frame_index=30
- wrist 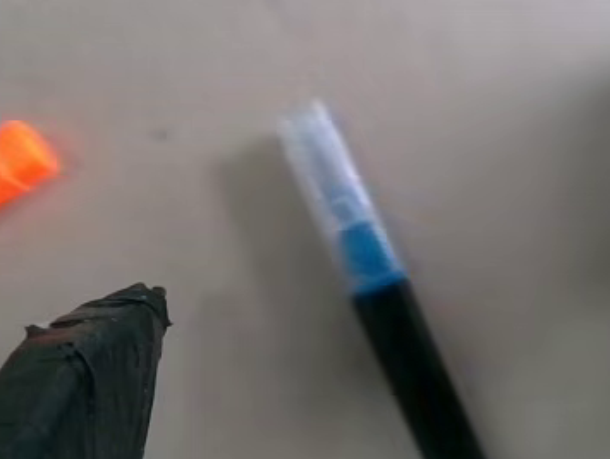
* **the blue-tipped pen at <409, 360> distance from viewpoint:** 11.1 centimeters.
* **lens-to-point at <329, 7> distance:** 12.4 centimeters.
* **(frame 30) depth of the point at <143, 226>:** 11.7 centimeters.
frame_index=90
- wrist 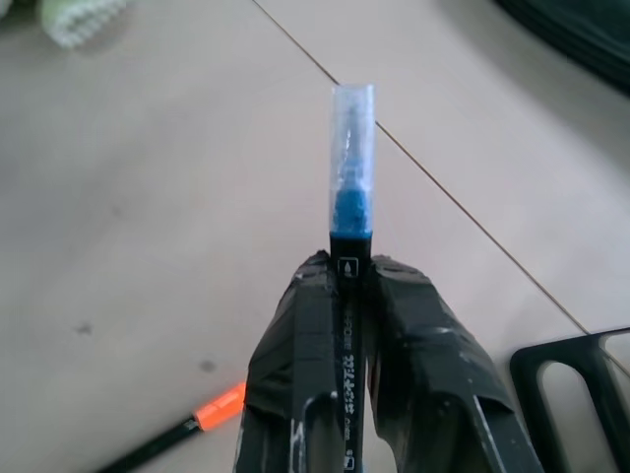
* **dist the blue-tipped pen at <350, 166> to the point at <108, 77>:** 25.5 centimeters.
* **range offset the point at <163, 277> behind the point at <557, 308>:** 3.1 centimeters.
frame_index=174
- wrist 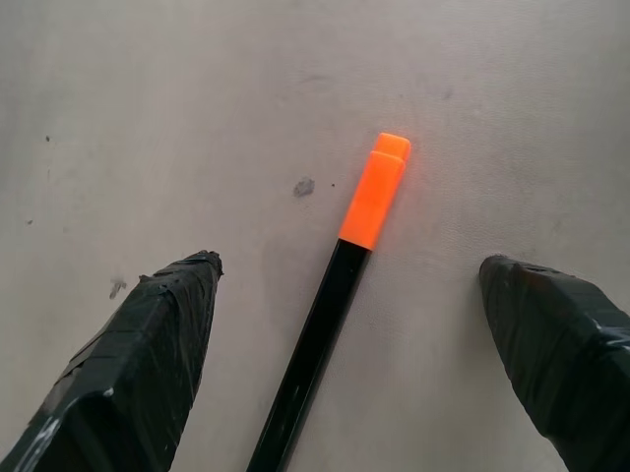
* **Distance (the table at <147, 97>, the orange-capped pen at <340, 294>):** 10.4 centimeters.
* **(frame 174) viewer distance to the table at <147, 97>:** 14.4 centimeters.
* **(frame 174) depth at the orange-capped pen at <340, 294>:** 10.8 centimeters.
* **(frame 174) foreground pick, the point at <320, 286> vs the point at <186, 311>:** The point at <186, 311>.
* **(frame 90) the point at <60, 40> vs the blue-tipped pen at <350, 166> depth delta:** 18.6 centimeters.
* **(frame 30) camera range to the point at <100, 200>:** 11.7 centimeters.
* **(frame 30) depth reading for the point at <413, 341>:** 11.2 centimeters.
